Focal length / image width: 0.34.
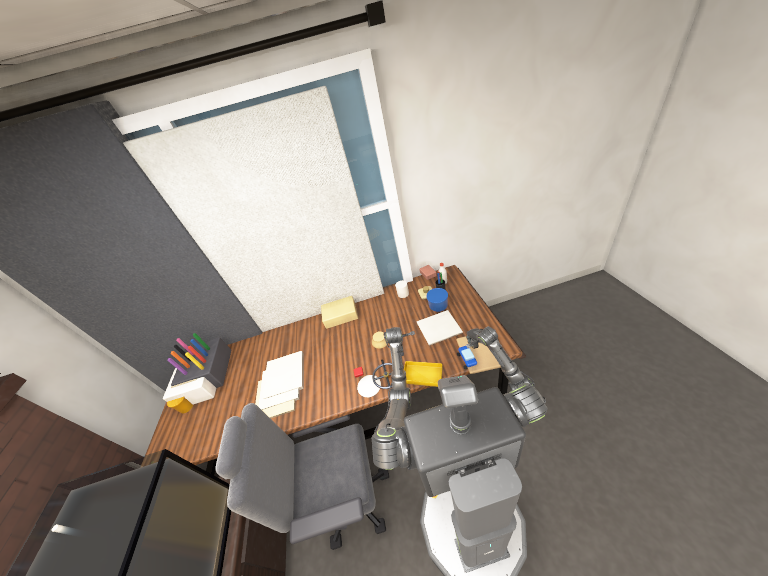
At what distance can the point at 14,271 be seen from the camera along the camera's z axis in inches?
67.92

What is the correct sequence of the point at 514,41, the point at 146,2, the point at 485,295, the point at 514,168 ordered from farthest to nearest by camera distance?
1. the point at 485,295
2. the point at 514,168
3. the point at 514,41
4. the point at 146,2

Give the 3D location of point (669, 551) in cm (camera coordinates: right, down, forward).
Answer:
(157.8, 145.7, 158.7)

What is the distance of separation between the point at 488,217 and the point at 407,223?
0.724 metres

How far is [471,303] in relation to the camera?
221.9 cm

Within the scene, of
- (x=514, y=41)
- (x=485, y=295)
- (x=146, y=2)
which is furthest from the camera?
(x=485, y=295)

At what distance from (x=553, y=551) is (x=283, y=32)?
3.242 metres

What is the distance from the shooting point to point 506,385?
6.961 feet

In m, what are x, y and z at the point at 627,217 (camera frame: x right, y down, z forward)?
(2.337, -0.677, 2.755)

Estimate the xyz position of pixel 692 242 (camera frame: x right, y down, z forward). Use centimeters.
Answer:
(245.7, -36.2, 228.6)

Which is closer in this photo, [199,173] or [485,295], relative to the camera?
[199,173]

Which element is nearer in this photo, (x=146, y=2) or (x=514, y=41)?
(x=146, y=2)

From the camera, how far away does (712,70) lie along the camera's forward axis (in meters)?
1.872

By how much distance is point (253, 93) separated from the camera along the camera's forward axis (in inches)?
60.13

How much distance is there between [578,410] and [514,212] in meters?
1.662

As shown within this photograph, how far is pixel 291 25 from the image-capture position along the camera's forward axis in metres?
1.475

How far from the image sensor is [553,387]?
2.375 m

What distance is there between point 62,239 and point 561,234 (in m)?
3.760

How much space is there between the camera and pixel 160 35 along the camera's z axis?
1360mm

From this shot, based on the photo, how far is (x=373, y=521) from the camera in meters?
1.901

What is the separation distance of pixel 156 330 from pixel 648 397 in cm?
378.0

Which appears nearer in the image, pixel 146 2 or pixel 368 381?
pixel 146 2

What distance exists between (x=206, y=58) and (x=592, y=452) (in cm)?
327.3
